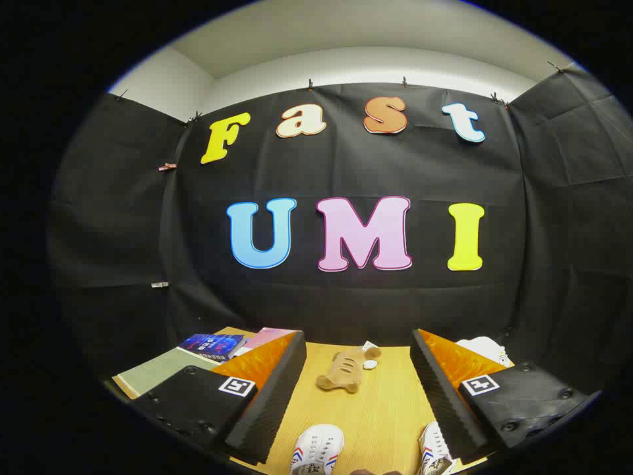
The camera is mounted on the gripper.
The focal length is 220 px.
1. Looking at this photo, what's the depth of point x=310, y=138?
Its depth is about 88.3 centimeters.
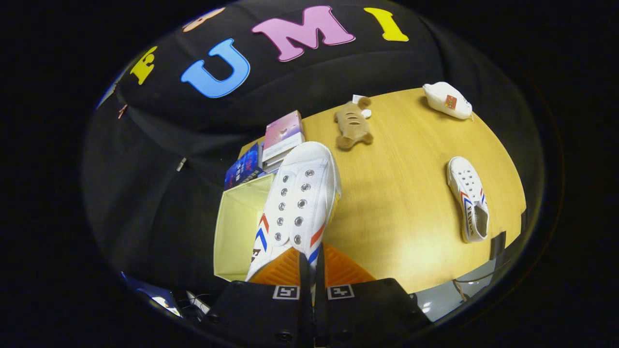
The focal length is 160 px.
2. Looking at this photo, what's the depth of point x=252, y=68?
Its depth is about 47.7 centimeters.
